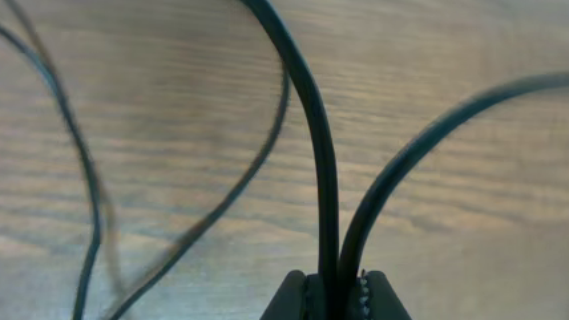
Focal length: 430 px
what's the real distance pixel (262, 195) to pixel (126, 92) About 11.2cm.
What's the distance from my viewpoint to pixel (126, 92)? About 29.6cm.
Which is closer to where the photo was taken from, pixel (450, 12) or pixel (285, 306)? Pixel (285, 306).
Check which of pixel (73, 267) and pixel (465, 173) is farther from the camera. Pixel (465, 173).
